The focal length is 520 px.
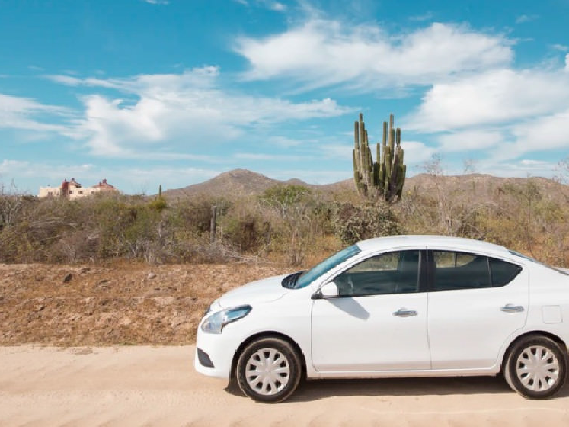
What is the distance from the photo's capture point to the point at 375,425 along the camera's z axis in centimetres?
459

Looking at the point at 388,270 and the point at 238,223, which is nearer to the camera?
the point at 388,270

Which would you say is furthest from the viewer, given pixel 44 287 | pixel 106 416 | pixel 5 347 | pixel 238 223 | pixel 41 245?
pixel 238 223

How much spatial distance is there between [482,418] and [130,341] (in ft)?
16.4

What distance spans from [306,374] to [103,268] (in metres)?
8.68

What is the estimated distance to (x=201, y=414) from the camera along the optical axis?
16.4 feet

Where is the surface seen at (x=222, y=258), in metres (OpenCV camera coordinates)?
(-1.65, 1.20, 14.03)

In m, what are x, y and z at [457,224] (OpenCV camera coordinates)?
(4.88, 0.31, 14.43)

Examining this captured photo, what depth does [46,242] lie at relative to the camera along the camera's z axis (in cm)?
1502

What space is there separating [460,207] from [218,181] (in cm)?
4600

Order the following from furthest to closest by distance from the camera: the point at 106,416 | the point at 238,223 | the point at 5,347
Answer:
the point at 238,223 → the point at 5,347 → the point at 106,416

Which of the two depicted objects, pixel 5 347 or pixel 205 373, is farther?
pixel 5 347

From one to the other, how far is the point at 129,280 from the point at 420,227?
27.2ft

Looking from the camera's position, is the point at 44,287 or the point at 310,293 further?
the point at 44,287

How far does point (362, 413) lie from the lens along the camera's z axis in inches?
191

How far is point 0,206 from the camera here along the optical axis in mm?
15019

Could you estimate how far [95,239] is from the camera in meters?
14.9

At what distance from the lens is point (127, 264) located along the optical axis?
13.9m

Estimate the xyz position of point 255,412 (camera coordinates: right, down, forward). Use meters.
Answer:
(-0.27, 1.90, 4.98)

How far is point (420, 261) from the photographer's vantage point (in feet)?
17.8

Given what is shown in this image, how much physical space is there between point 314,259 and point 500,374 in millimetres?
8191

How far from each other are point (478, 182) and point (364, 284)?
1679 cm

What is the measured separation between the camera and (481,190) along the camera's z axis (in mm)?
18336
